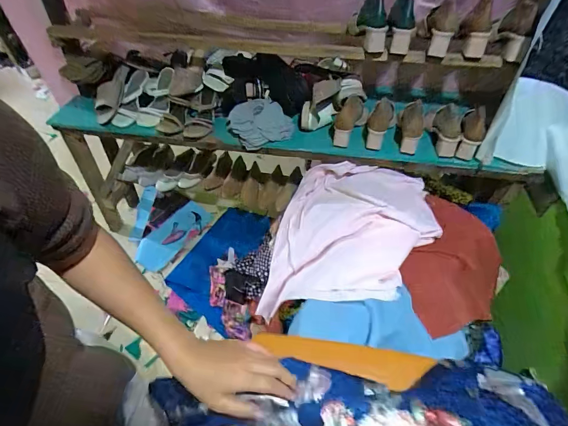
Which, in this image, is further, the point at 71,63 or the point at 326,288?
the point at 71,63

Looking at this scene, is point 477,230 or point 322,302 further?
point 477,230

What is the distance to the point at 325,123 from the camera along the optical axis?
42.62 inches

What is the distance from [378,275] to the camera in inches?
27.73

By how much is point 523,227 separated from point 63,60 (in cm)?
155.6

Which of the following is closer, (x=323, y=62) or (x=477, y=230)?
(x=477, y=230)

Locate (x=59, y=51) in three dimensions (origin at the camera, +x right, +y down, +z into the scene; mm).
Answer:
(-711, -512, 1052)

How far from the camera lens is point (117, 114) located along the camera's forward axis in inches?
43.18

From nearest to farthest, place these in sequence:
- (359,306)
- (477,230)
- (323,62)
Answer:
(359,306), (477,230), (323,62)

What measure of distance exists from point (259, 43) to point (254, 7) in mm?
291

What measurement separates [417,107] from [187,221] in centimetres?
108.2

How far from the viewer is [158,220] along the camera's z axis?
153.8 cm

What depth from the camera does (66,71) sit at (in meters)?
1.09

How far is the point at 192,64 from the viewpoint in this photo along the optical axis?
45.95 inches

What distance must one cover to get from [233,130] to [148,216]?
74.1 centimetres

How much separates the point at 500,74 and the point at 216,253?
4.229ft

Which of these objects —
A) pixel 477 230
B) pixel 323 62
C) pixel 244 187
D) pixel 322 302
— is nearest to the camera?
pixel 322 302

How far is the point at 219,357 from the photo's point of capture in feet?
1.28

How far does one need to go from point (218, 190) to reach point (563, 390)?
1219 millimetres

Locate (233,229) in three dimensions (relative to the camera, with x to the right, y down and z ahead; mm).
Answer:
(-235, 78, 1543)

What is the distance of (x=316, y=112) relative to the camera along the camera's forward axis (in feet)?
3.33

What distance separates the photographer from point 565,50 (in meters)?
0.77

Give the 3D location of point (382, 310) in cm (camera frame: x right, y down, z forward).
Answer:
(19.4, 19.1, 65.3)
